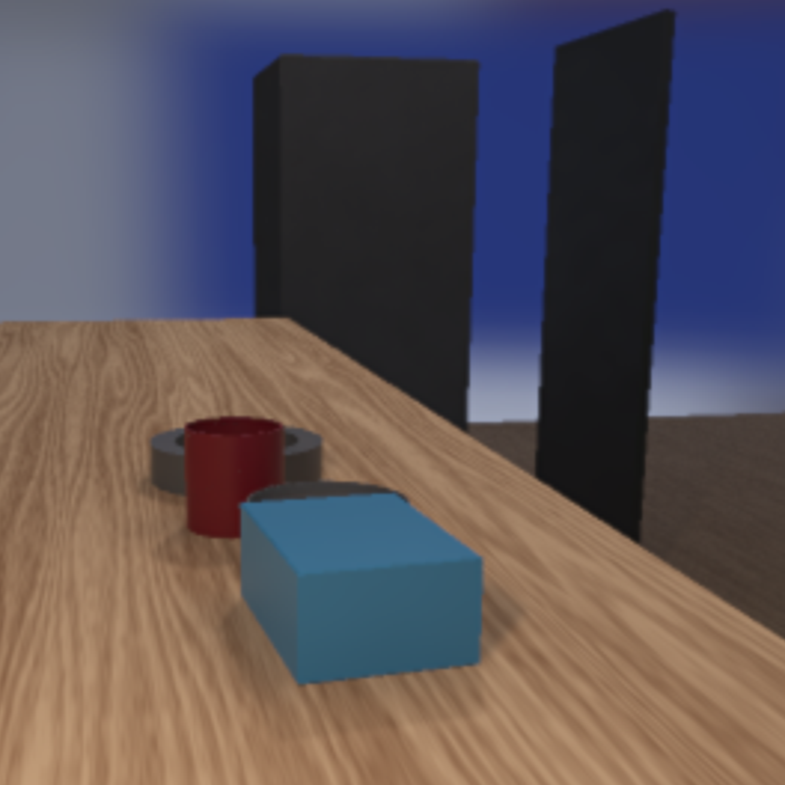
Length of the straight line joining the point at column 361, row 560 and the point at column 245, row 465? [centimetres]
17.5 centimetres.

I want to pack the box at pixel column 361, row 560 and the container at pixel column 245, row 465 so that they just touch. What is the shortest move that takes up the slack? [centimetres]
8.5 centimetres.

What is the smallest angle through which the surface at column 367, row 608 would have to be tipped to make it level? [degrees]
90 deg.

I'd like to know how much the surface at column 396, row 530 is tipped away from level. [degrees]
0 deg.

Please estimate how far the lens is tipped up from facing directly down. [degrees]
81 deg.

